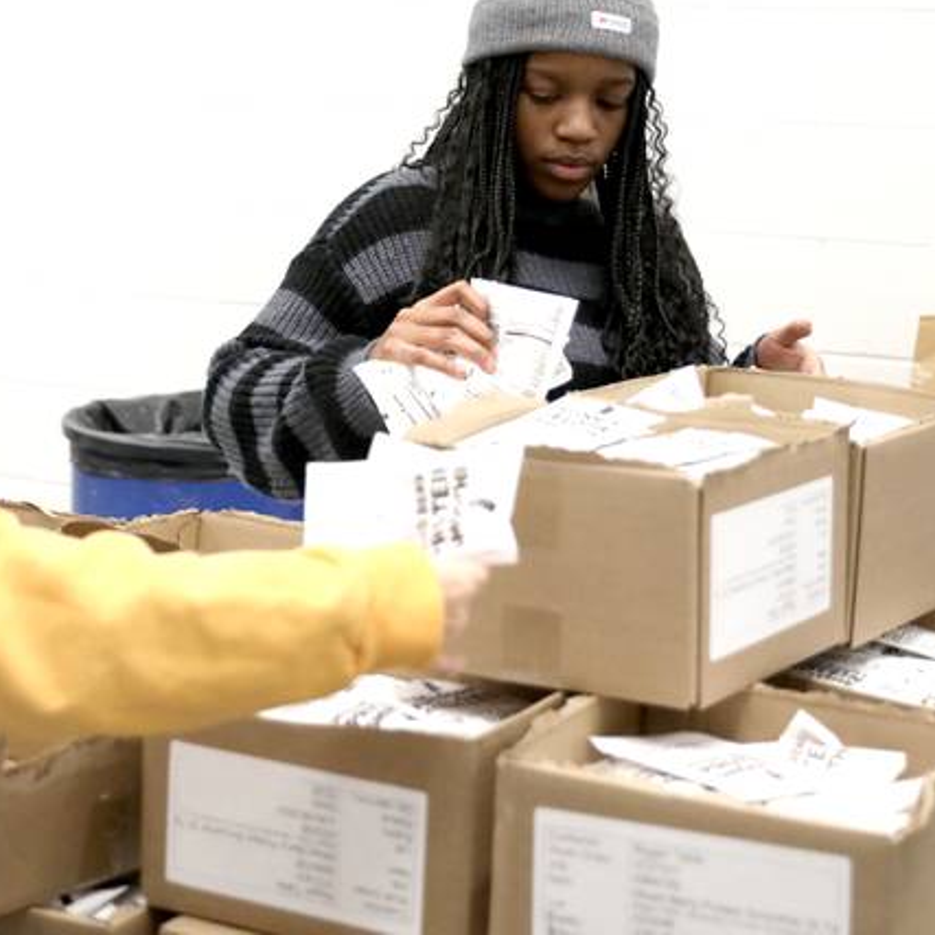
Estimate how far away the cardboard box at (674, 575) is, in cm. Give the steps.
Edge pixels: (454, 641), (846, 638)
Physical span ≈ 28.2 cm
Span in pixels = sqrt((846 - 454)^2 + (641 - 638)^2) = 392 px
Focal length ≈ 1990 px
Distance = focal length * physical span / span in pixels = 1990 * 28.2 / 392 = 143.2 cm
